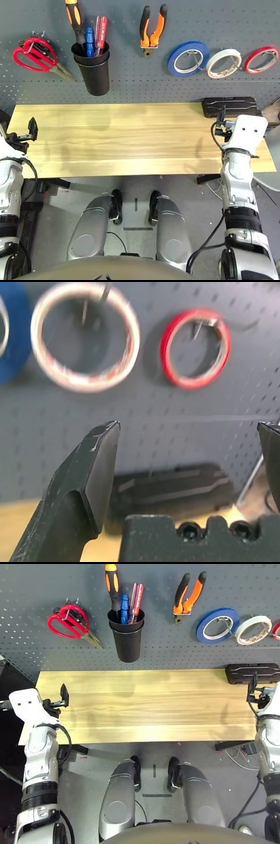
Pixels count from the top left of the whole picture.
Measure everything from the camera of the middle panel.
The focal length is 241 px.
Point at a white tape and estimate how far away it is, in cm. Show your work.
Pixel: (37, 333)
Edges: (31, 335), (140, 335)
Apparent size = 140 - 31 = 109 px
True size ≈ 8.9 cm
Depth = focal length * true size / apparent size = 241 * 8.9 / 109 = 19.7 cm
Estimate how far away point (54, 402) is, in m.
0.26
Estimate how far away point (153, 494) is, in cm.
32.2
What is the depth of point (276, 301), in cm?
30.1
